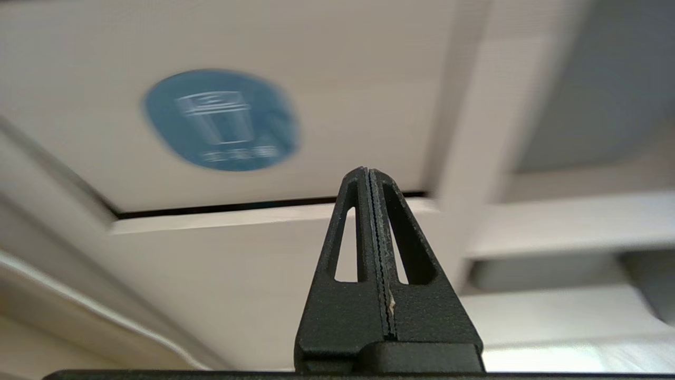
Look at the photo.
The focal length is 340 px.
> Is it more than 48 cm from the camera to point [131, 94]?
no
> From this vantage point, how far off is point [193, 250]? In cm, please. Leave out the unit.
35.0
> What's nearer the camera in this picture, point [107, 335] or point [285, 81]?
point [285, 81]
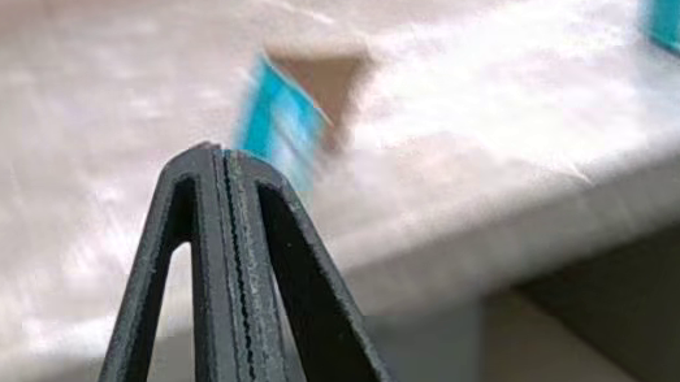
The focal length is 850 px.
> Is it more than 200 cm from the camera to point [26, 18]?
no
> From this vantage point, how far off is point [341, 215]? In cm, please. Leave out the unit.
35.0
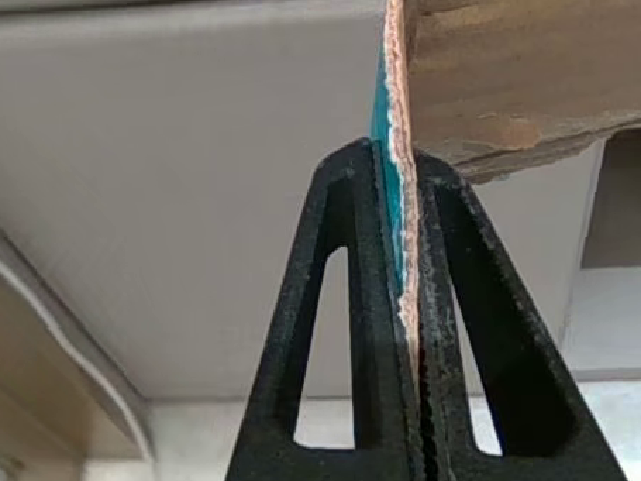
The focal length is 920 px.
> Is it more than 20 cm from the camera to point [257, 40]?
yes
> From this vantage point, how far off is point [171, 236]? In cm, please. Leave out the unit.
65.2
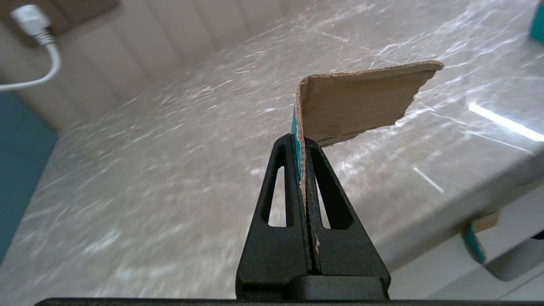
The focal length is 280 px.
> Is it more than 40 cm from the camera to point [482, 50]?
no
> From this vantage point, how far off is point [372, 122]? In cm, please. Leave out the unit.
14.6
